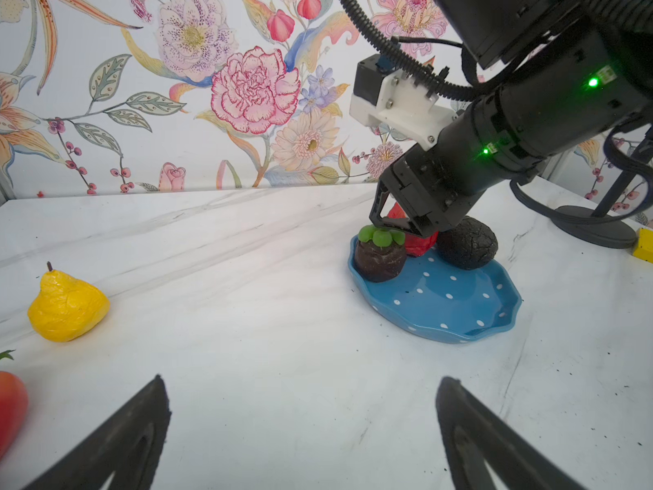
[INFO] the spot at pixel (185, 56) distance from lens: 41 cm
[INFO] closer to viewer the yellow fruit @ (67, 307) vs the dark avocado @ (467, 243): the yellow fruit
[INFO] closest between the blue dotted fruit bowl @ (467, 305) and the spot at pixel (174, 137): the blue dotted fruit bowl @ (467, 305)
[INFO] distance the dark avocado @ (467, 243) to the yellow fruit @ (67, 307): 41 cm
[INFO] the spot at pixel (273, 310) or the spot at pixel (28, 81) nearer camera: the spot at pixel (273, 310)
